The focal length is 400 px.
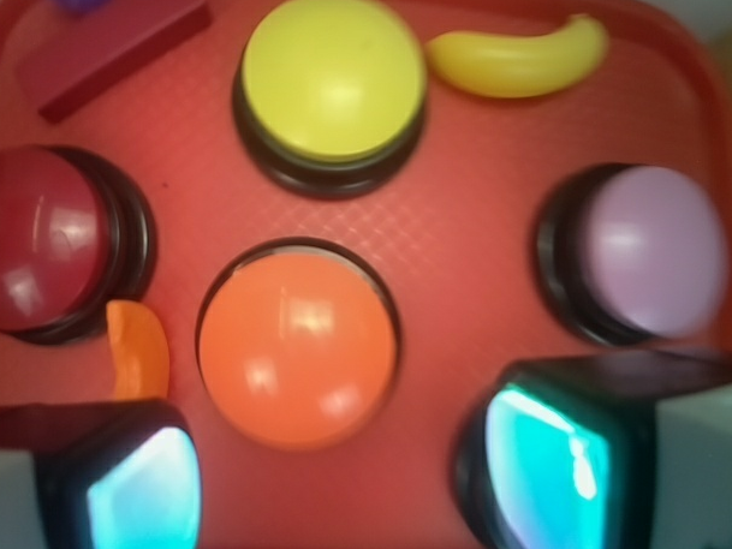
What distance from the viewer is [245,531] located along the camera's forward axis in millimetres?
168

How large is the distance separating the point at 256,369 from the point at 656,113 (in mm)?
237

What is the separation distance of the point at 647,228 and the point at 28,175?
24.6cm

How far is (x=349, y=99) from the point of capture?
152 millimetres

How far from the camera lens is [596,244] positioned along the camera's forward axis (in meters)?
0.161

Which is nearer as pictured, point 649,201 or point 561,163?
point 649,201

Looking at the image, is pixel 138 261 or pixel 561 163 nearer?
pixel 138 261

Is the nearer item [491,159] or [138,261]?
[138,261]

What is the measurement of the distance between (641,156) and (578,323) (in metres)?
0.098

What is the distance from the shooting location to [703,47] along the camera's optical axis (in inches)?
8.18

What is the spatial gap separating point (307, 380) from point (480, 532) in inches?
4.39

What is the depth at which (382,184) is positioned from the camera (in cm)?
18.4

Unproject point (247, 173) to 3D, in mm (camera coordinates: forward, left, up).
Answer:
(179, 54, 46)

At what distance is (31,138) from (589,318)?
0.269 metres

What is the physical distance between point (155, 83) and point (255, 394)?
15.0cm

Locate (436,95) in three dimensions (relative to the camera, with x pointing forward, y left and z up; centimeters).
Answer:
(19.1, -3.4, 8.6)

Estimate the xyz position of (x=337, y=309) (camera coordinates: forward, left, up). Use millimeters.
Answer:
(144, 10, -13)

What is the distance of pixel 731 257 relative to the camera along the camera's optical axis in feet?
0.650

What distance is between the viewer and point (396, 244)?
183mm

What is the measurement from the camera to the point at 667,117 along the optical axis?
20.5 centimetres

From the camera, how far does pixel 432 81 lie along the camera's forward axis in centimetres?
19.1
